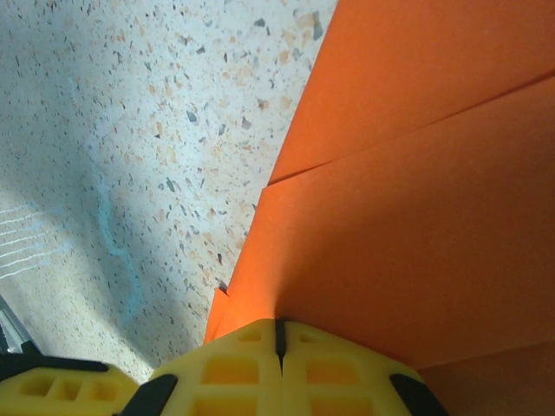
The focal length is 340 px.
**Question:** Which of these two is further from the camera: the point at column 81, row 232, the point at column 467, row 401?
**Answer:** the point at column 81, row 232

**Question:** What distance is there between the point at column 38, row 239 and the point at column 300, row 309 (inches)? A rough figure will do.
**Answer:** 10in

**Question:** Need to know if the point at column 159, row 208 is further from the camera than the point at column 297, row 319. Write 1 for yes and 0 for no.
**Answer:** 1

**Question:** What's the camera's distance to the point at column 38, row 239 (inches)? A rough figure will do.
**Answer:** 10in

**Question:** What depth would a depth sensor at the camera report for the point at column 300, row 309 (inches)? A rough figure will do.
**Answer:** 3in

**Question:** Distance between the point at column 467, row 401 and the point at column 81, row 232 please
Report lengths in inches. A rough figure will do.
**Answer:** 7in

